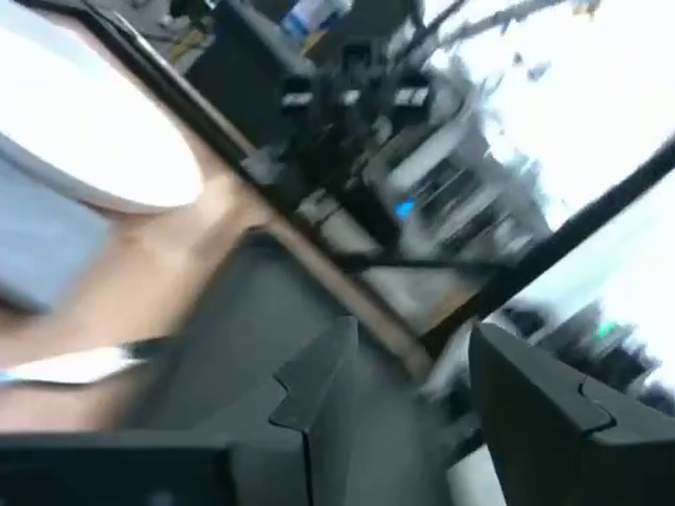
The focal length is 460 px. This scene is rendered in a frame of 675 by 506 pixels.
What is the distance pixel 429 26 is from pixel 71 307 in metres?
0.48

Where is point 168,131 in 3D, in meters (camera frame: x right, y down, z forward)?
(-0.172, -0.124, 0.483)

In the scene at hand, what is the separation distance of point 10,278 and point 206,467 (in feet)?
0.85

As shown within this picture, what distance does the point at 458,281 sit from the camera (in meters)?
0.78

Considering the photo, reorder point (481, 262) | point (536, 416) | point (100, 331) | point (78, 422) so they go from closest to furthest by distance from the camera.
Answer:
point (536, 416)
point (78, 422)
point (100, 331)
point (481, 262)

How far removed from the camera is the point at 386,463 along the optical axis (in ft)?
1.27

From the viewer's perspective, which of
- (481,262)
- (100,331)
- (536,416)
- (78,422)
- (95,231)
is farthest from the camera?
(481,262)

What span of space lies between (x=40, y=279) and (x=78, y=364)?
53 millimetres

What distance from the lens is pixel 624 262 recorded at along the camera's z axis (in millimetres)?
762

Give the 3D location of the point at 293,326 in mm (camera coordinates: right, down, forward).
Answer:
(-39, 67, 422)

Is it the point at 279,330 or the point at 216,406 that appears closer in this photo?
the point at 216,406

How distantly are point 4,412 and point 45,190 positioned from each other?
0.500 ft

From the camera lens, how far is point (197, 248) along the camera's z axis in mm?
389

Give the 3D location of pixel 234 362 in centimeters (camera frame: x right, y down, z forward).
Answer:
(-7.2, 7.8, 33.0)

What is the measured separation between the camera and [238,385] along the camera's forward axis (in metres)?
0.32

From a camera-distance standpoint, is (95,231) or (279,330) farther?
(279,330)

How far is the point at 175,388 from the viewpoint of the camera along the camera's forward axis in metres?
0.28

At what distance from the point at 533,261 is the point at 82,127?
2.127ft

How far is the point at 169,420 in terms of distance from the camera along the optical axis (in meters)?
0.26

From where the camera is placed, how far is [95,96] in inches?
16.64

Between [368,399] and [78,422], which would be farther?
[368,399]

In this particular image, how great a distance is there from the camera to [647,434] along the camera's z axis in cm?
5.3

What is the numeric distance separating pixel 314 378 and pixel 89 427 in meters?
0.20
